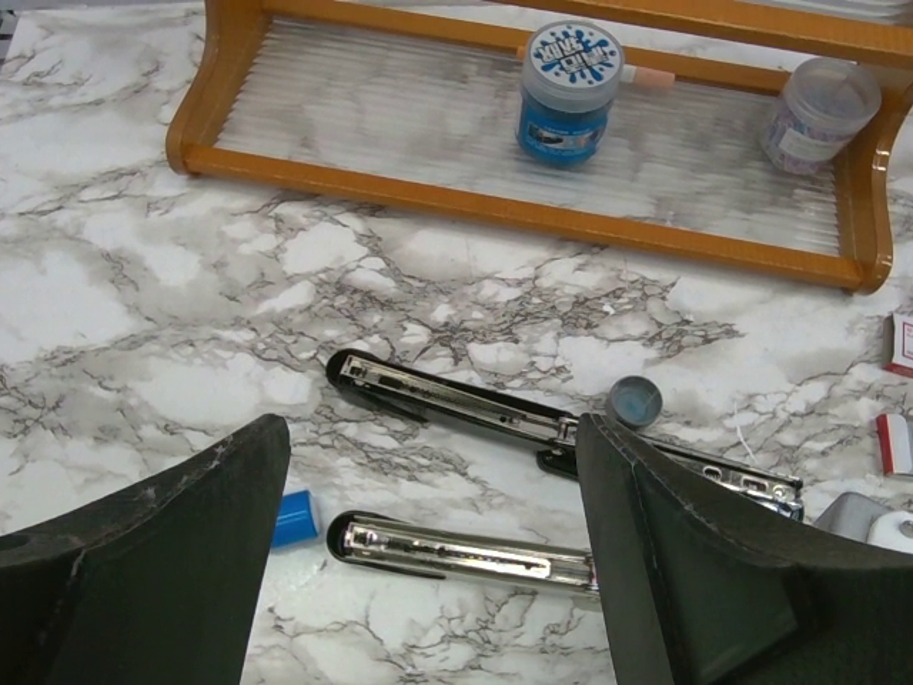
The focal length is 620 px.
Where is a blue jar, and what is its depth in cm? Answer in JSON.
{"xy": [574, 53], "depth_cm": 39.7}
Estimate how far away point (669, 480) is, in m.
0.10
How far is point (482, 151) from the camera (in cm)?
46.8
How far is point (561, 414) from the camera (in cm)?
35.7
